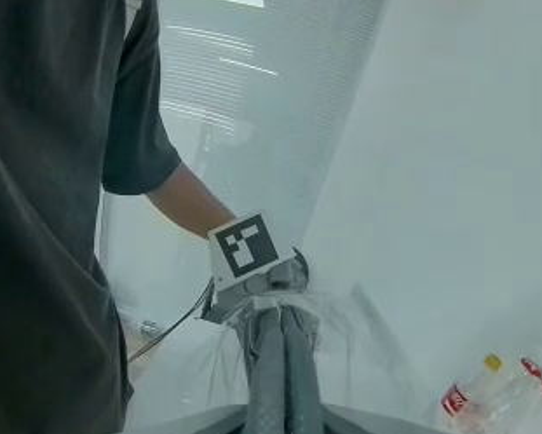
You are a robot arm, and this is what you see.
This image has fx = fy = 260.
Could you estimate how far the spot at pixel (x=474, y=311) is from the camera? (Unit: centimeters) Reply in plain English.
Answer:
The camera sees the spot at pixel (x=474, y=311) at a depth of 40.7 cm.
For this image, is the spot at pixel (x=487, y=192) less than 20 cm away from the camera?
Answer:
No
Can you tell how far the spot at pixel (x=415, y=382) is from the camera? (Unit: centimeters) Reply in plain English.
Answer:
Looking through the camera, the spot at pixel (x=415, y=382) is about 46.9 cm away.
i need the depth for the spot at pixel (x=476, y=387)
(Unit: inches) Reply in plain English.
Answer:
In camera coordinates, the spot at pixel (x=476, y=387) has a depth of 12.0 in.
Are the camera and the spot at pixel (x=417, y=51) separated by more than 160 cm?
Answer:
No
